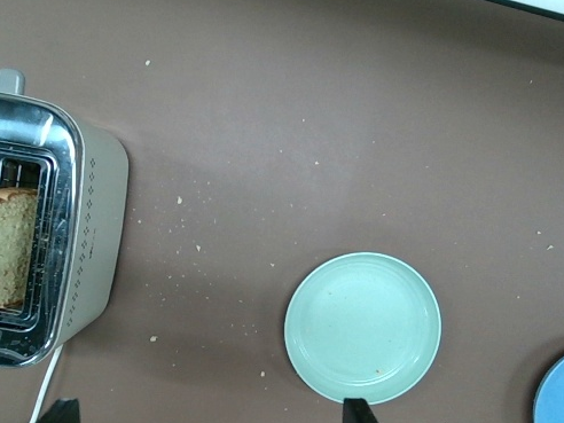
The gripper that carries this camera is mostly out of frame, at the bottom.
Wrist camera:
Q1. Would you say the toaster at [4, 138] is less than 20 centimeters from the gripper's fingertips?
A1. no

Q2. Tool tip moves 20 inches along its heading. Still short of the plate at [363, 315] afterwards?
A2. no

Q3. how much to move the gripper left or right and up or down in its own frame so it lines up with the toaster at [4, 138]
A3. left 198 millimeters, up 132 millimeters

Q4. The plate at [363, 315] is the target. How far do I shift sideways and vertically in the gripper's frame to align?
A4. right 169 millimeters, down 72 millimeters

